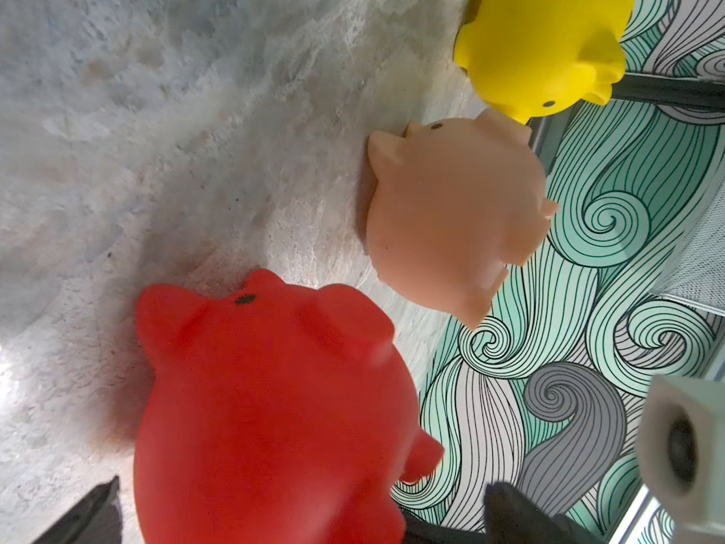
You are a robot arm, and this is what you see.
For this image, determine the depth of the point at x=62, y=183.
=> 9 cm
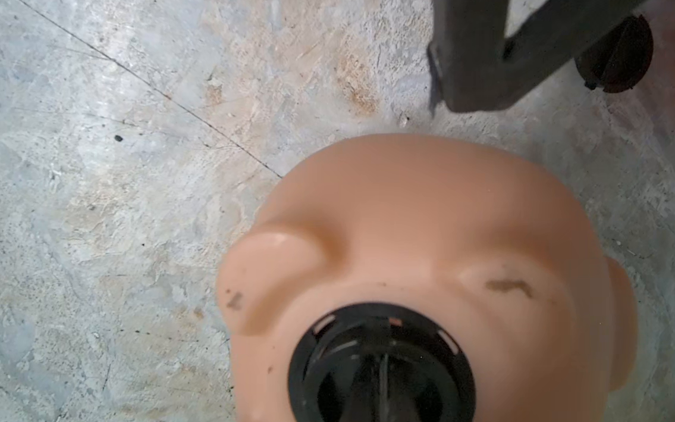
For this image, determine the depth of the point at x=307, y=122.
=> 17 cm
